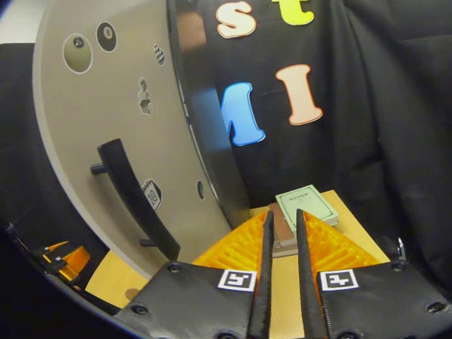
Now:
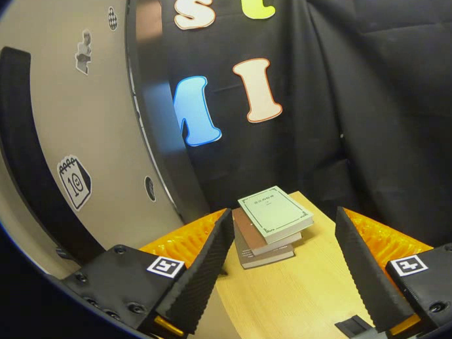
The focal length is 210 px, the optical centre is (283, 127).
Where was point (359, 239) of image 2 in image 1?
on the gripper
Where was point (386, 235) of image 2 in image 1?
on the gripper
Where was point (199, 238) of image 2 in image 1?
on the gripper
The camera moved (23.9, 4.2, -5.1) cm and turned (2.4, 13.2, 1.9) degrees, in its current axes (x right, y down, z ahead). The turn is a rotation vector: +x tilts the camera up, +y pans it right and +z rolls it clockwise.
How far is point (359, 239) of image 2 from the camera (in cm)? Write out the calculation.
In image 1: it moves with the camera, so can't triangulate
Estimated depth: about 9.6 cm
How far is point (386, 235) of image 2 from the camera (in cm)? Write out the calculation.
In image 1: it moves with the camera, so can't triangulate
Estimated depth: about 9.6 cm
